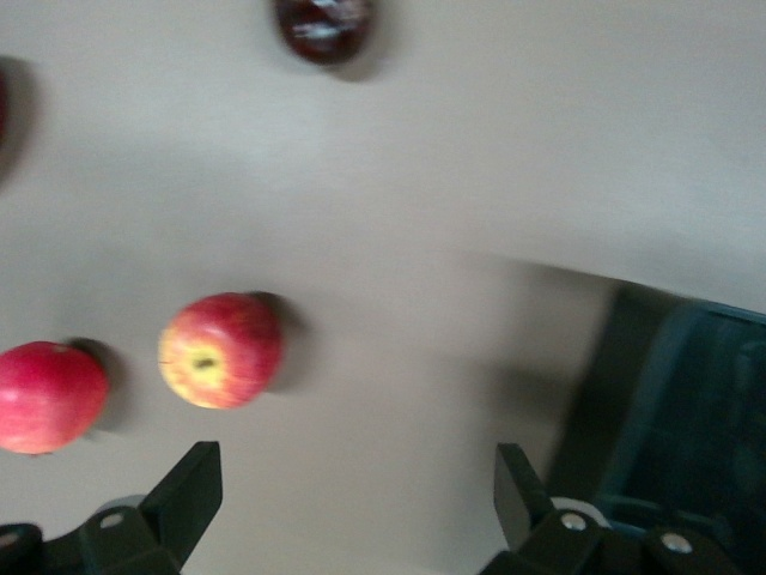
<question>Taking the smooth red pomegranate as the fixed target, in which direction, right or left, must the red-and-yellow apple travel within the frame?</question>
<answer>left</answer>
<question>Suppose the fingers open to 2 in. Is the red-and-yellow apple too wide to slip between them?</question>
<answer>yes</answer>
